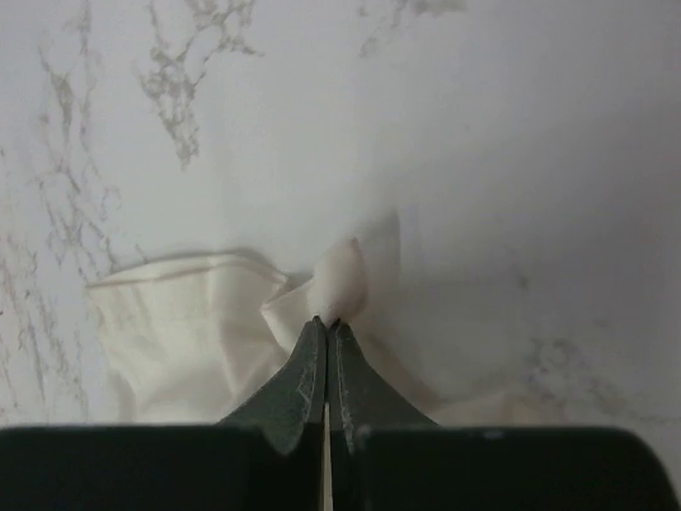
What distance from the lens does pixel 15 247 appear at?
0.281m

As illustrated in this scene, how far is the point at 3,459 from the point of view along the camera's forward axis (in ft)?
0.106

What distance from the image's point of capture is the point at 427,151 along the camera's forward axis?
0.144 metres

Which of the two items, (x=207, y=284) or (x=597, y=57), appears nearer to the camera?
(x=597, y=57)

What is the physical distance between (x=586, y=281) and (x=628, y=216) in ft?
0.060

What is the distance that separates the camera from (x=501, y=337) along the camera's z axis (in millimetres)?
137

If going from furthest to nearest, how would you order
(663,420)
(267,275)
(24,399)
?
(24,399) > (267,275) > (663,420)

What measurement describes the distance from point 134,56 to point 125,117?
0.085 ft

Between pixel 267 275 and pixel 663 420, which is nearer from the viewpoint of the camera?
pixel 663 420

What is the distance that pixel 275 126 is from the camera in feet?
0.571

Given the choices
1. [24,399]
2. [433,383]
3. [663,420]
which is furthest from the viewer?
[24,399]

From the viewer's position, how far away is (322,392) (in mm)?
93

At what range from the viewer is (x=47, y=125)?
25.4 centimetres

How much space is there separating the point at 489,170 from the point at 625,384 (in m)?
0.064

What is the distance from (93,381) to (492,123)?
0.737ft

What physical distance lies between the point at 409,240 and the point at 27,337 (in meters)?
0.247

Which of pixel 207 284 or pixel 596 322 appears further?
pixel 207 284

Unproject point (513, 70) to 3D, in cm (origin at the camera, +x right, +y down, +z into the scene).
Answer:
(4.5, -4.8, 13.0)

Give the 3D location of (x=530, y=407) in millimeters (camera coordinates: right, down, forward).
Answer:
(51, 41, 134)

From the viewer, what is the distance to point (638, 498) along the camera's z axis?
31mm

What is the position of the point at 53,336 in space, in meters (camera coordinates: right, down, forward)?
(-0.156, 0.044, 0.266)

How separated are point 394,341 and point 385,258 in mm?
26

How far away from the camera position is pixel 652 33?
0.114 meters
